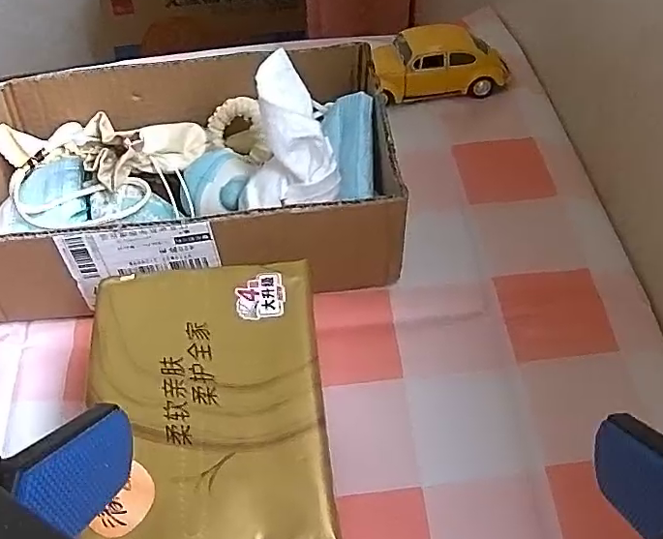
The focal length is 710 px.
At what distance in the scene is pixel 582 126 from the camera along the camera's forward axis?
17.31 inches

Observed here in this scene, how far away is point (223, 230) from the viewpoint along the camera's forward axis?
12.89 inches

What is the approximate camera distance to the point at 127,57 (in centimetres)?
112.3

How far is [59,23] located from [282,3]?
0.524 m

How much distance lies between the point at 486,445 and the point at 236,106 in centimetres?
24.1

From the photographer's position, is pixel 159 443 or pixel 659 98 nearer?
pixel 159 443

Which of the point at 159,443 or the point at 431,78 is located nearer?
the point at 159,443

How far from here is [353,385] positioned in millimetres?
337

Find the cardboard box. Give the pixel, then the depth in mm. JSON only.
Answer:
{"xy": [198, 254], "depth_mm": 335}

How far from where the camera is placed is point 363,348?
1.154 feet

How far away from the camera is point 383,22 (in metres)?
0.945

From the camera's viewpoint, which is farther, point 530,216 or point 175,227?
point 530,216

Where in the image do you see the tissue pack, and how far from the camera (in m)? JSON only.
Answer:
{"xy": [208, 399], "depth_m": 0.266}

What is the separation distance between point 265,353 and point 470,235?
166 mm

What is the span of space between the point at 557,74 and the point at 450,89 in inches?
3.00

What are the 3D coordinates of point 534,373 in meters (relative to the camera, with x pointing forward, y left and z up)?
(0.336, -0.097, -0.050)

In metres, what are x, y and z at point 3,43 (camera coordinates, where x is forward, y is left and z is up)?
(1.318, 0.676, 0.456)

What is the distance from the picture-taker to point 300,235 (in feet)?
1.094

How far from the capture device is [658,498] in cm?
10.3
